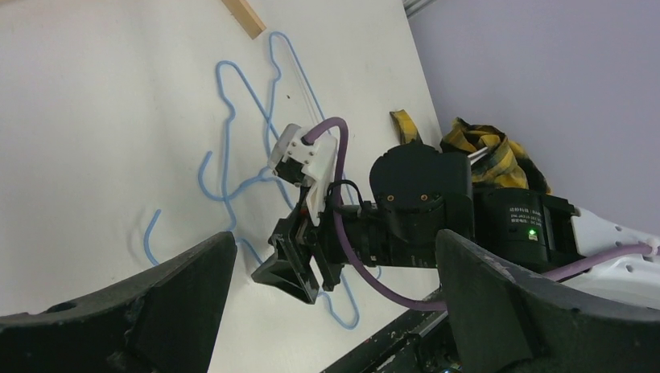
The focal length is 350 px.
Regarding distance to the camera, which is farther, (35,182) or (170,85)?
(170,85)

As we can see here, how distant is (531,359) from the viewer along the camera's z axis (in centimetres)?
7.3

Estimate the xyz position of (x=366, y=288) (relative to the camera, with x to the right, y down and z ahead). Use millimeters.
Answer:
(55, 154, 523)

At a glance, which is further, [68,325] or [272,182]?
[272,182]

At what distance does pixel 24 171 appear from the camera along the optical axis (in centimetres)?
27.5

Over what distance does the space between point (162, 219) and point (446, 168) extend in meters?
0.27

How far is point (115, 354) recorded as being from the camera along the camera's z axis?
69mm

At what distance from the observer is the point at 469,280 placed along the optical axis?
0.350ft

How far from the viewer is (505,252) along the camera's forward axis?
0.25 meters

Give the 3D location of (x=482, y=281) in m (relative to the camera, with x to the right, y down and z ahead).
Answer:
(0.044, 0.027, 0.098)

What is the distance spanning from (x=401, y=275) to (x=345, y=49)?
42.4 centimetres

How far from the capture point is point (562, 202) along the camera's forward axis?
274mm

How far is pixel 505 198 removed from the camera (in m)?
0.27

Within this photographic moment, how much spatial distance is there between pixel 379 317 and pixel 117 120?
0.43 m

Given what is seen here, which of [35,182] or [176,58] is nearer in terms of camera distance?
[35,182]

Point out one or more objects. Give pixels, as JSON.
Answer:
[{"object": "table hangers", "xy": [203, 177]}]

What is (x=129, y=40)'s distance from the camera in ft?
1.19

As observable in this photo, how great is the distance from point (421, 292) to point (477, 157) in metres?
0.29
